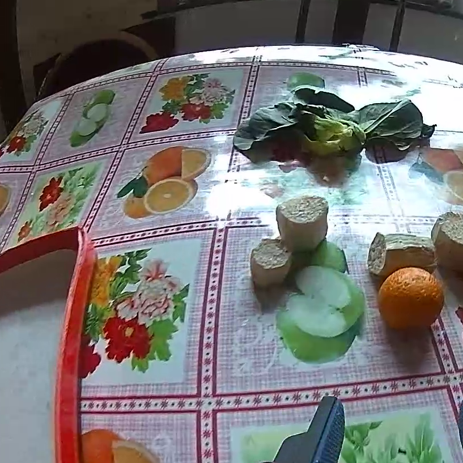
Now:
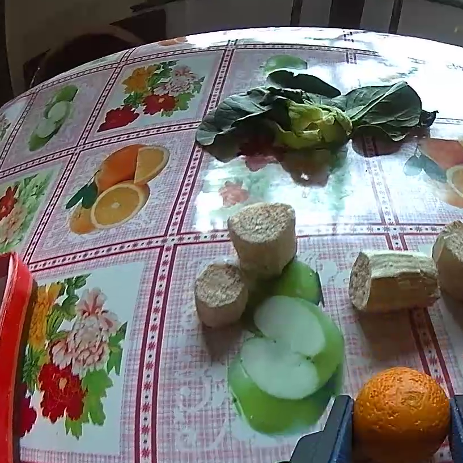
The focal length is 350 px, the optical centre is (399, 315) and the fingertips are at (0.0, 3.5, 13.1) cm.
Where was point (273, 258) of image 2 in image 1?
[310, 236]
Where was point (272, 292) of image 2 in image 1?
[308, 262]
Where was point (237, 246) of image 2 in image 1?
[282, 228]
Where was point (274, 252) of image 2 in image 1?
[311, 232]
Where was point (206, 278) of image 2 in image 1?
[261, 249]
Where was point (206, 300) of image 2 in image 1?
[262, 264]
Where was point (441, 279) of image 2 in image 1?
[437, 254]
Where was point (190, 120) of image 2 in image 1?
[227, 128]
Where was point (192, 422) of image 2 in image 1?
[247, 354]
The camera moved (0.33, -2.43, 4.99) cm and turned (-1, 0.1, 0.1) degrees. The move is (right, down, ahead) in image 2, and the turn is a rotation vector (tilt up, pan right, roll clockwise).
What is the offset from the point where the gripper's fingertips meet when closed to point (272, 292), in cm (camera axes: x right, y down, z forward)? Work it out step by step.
Same point in image 1: (308, 262)
Lens distortion: small
Without the rotation = (308, 262) rotated by (1, -0.1, -0.1) degrees = (307, 256)
Disparity in y = 256 - 292 = -36 px
Pixels from centre = 256 - 315 = -59 px
Depth = (focal length * move down - pixels from centre * move ahead) / disparity = (350 * (-2.43) - (-59) * 4.99) / (-36) = (-850.5 - (-294.41)) / (-36) = -556.09 / (-36) = 15.4 cm
Right of the camera ~ -5.9 cm
Down from the camera ~ -1.1 cm
From the fingertips = (right, down, depth) - fingertips = (-5.9, -1.1, 15.4) - (0.0, 3.5, 13.1) = (-5.9, -4.6, 2.3) cm
Between the fingers? no
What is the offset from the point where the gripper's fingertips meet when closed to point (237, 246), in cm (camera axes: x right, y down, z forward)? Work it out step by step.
Same point in image 1: (282, 228)
Lens distortion: too large to triangulate
Estimated depth ~ 13.7 cm
Right of the camera ~ -7.0 cm
Down from the camera ~ -2.9 cm
From the fingertips = (right, down, depth) - fingertips = (-7.0, -2.9, 13.7) - (0.0, 3.5, 13.1) = (-7.0, -6.4, 0.6) cm
Between the fingers? no
